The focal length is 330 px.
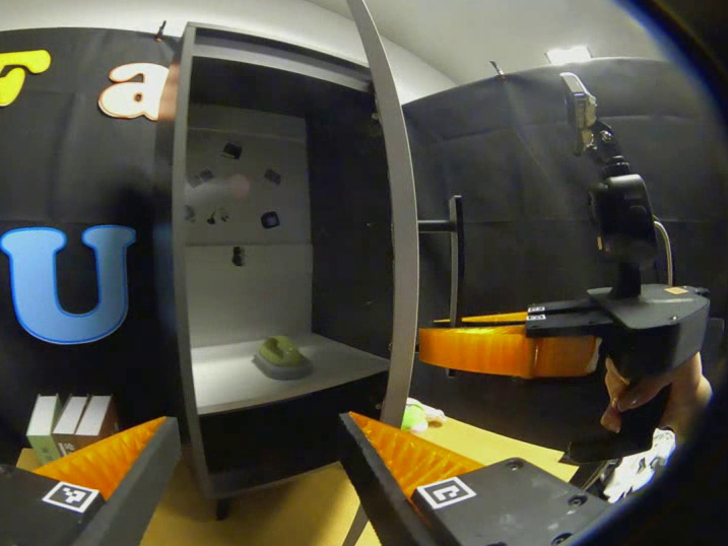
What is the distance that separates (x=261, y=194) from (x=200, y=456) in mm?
624

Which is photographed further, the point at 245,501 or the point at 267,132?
the point at 267,132

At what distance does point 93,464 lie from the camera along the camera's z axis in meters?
0.07

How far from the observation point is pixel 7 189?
0.36 m

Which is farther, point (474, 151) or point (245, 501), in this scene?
point (474, 151)

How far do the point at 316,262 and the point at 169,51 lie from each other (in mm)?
849

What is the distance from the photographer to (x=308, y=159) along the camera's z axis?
0.78m

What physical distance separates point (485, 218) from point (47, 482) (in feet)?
4.20

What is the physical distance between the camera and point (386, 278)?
0.60 metres

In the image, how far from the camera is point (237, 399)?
0.39 meters

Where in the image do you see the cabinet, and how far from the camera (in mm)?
(256, 263), 704 mm

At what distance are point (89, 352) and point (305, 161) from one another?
763mm

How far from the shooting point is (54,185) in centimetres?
45.2

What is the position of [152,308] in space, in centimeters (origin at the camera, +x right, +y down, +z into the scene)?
(-49.1, 10.0, 64.4)

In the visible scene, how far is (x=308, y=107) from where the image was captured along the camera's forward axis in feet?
2.17

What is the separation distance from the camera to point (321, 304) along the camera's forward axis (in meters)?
0.78

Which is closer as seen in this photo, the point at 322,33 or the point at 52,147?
the point at 52,147

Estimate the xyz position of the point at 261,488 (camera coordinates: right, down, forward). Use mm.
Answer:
(-125, 396, 398)
